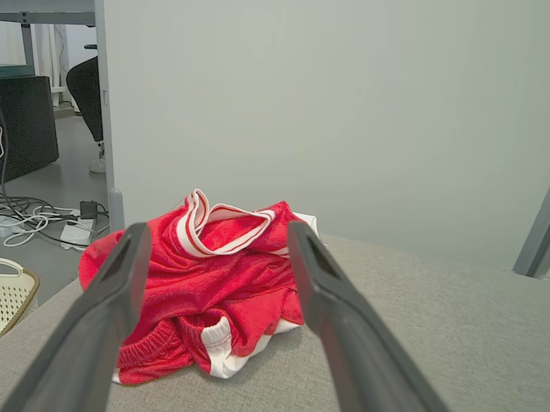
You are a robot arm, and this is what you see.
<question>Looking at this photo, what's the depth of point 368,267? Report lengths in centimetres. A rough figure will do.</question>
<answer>Approx. 44 centimetres.</answer>
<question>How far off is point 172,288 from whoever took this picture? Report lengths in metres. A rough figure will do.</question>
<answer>Approx. 0.25 metres.</answer>
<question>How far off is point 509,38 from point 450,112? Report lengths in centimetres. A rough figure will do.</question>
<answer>Approx. 14 centimetres.</answer>
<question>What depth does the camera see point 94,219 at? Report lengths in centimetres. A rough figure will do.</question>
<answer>Approx. 126 centimetres.</answer>
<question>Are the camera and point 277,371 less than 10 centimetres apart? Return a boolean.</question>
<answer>False</answer>
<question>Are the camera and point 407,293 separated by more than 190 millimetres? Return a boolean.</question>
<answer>True</answer>
